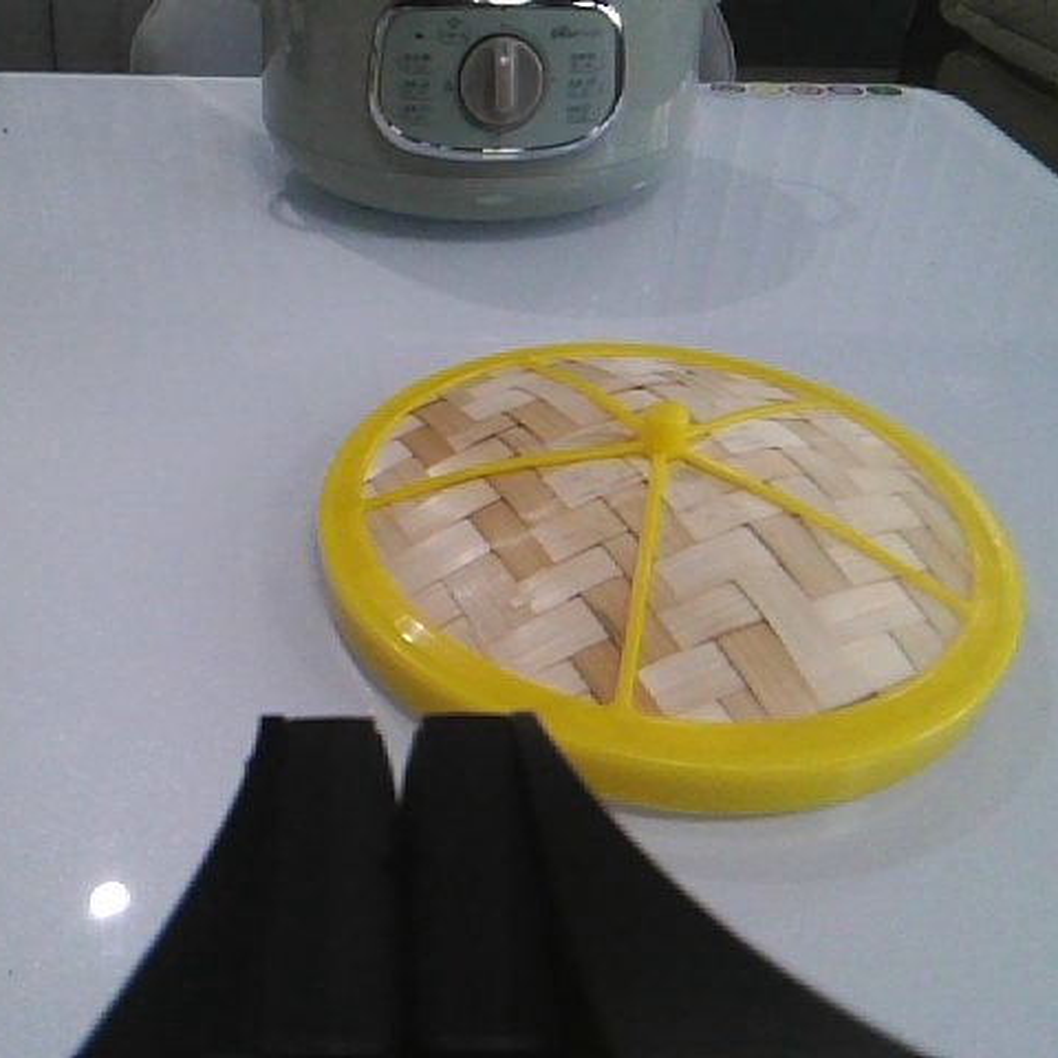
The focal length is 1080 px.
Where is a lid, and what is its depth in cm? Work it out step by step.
Location: (675, 552)
Opposite edges: (324, 491), (1006, 661)
Apparent size = √((1006 − 324)² + (661 − 491)²) = 703 px
Real size ≈ 20.7 cm
Distance from the camera = focal length × real size ÷ apparent size = 1080 × 20.7 ÷ 703 = 31.8 cm
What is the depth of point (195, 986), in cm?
7.3
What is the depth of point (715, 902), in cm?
26.2
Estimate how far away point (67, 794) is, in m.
0.29
